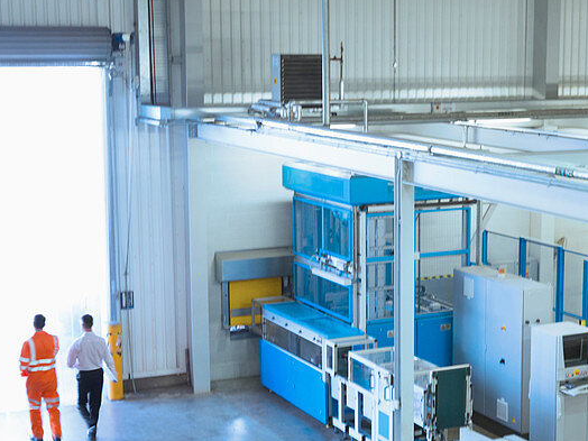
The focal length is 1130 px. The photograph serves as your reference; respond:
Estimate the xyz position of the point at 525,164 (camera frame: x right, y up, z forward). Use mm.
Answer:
(1750, 427, 8421)

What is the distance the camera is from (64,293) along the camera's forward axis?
14.1 metres

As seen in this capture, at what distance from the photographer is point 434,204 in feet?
43.7

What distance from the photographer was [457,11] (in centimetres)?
1586

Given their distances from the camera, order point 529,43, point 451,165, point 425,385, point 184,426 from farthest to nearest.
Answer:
point 529,43
point 184,426
point 425,385
point 451,165

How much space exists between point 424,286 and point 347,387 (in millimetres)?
1937

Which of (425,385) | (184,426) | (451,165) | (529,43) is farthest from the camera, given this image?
(529,43)

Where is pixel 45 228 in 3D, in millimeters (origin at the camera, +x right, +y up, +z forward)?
(-2983, -105, 14001)

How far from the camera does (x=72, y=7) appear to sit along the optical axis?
13747 mm

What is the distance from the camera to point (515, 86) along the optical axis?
16.5 m

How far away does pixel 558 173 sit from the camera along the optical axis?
804 cm

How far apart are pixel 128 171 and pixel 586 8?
286 inches

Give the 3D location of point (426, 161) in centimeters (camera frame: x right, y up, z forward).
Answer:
(110, 50, 933)

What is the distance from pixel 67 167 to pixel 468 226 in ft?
16.1

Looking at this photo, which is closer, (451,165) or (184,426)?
(451,165)

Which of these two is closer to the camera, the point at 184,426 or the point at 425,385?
the point at 425,385

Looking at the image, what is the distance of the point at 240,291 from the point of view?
14745 millimetres

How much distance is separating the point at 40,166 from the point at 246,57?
9.52ft

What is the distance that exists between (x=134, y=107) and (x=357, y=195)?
3209 millimetres

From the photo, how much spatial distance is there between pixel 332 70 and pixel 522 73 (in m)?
3.40

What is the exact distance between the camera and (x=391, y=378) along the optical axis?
440 inches

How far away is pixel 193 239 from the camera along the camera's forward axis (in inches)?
565

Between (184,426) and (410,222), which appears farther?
(184,426)
